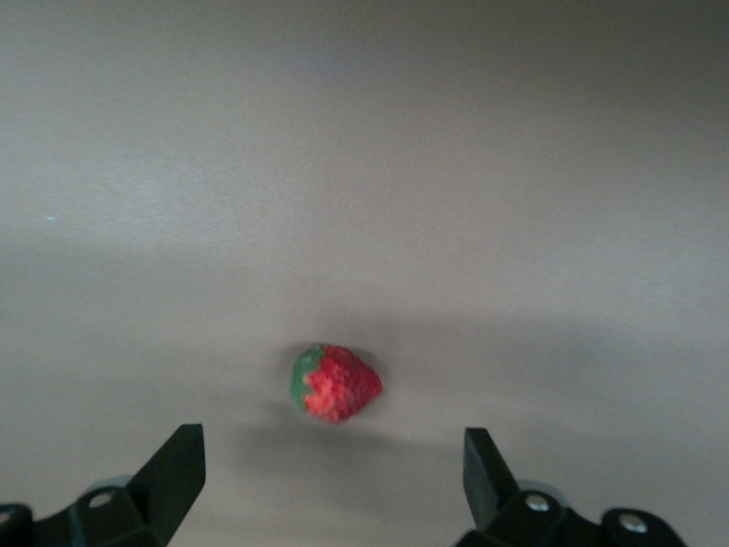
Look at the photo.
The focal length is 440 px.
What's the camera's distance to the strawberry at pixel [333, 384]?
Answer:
181 millimeters
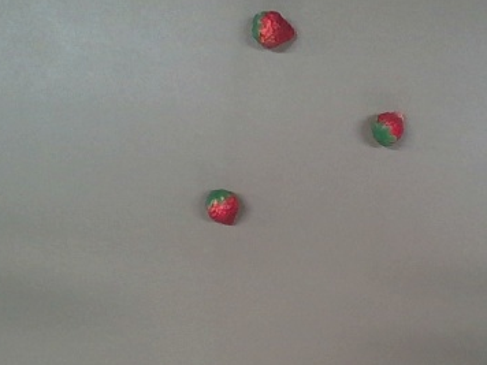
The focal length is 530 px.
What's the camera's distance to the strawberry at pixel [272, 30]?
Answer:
492 millimeters
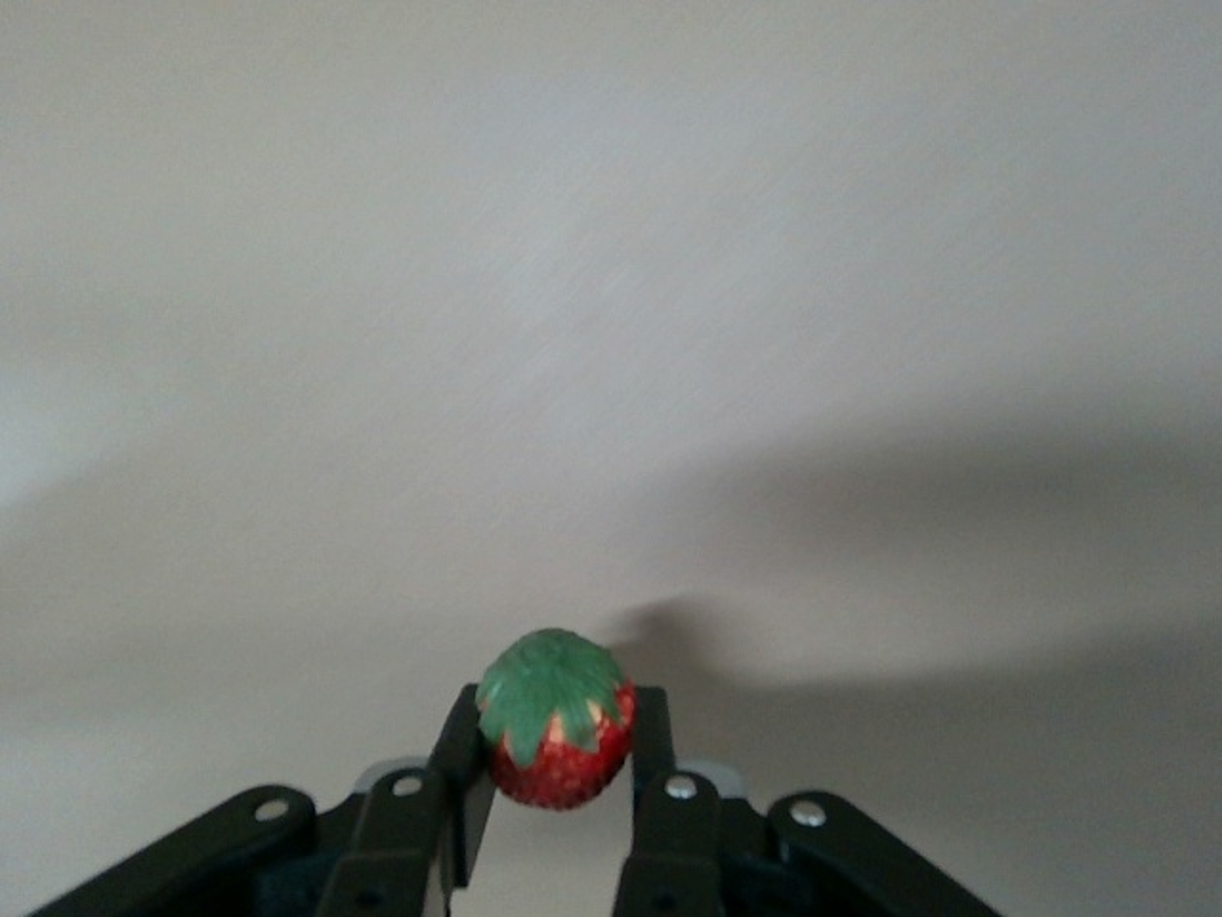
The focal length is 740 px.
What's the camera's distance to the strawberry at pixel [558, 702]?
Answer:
133 millimeters
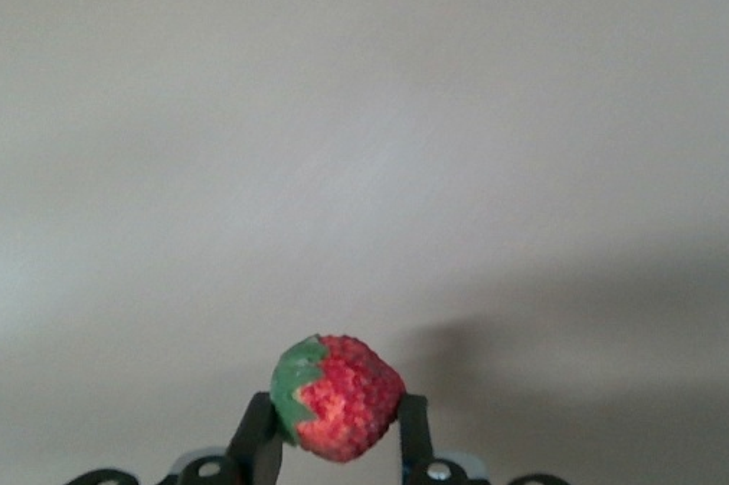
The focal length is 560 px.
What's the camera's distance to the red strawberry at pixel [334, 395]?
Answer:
145 millimeters
